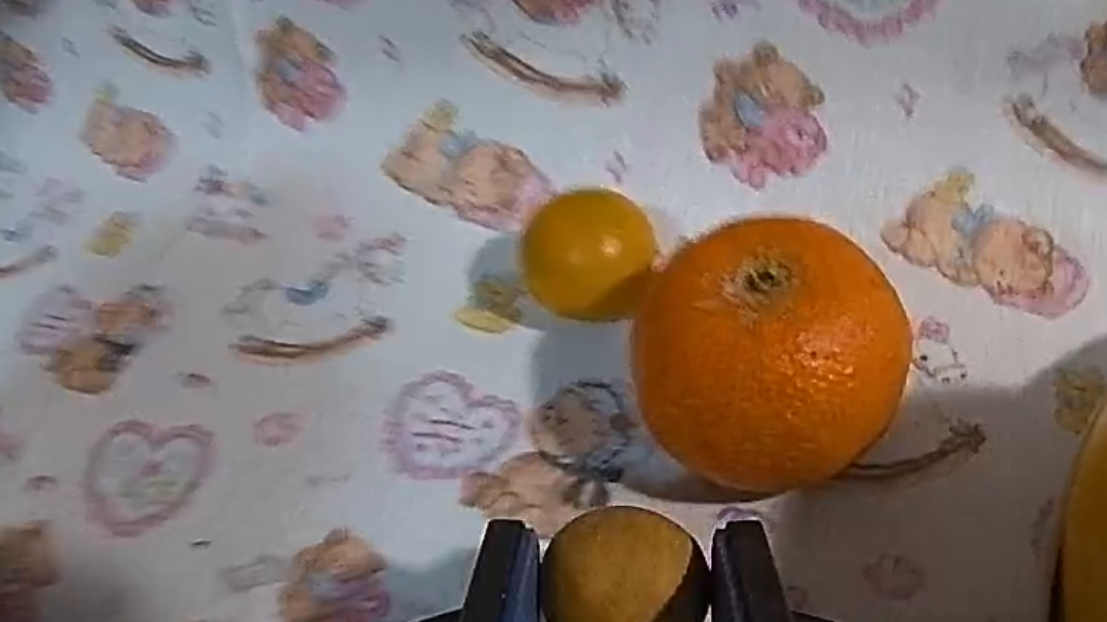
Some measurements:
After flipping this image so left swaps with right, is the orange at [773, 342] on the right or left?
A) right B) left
B
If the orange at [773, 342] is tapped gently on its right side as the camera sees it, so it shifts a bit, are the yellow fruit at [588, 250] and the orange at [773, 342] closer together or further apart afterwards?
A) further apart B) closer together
B
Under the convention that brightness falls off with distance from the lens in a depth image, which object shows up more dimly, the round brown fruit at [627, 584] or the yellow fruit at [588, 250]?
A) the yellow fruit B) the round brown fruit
A
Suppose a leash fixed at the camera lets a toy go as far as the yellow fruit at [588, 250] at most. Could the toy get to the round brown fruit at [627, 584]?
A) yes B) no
A
